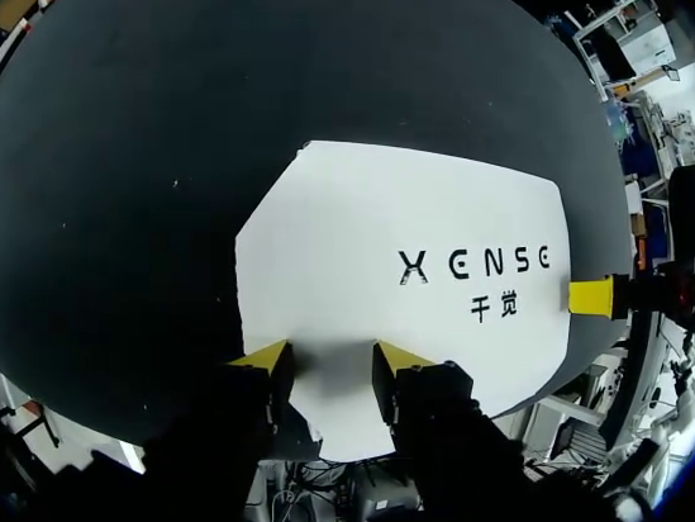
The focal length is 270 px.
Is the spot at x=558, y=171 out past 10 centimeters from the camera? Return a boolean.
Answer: true
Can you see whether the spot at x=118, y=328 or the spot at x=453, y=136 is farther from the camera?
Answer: the spot at x=453, y=136
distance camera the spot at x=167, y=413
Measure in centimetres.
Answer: 12.3 centimeters
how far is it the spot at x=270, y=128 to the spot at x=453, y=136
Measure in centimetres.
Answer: 13.6 centimeters
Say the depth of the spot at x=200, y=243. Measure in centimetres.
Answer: 13.4 centimeters
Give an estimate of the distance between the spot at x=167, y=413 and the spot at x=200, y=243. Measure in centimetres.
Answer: 11.5 centimeters
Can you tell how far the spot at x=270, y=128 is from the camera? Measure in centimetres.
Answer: 14.5 centimeters
